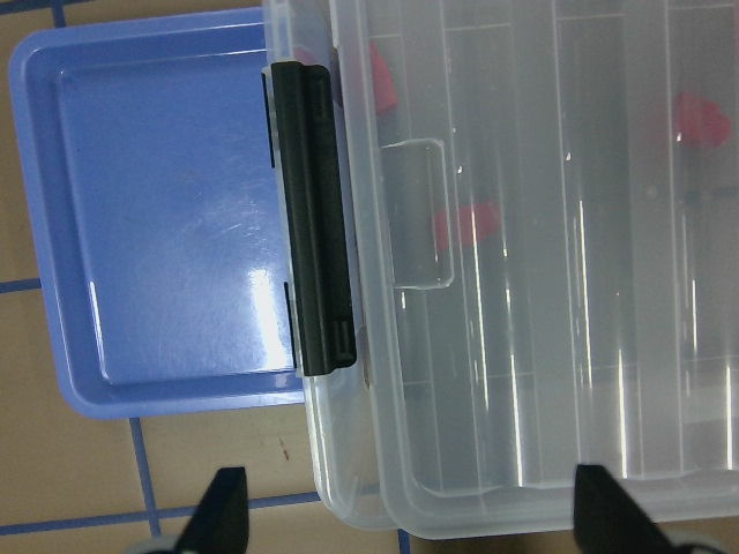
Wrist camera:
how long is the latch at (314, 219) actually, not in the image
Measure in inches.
7.0
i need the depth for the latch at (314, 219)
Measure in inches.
12.0
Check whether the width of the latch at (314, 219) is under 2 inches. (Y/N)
Y.
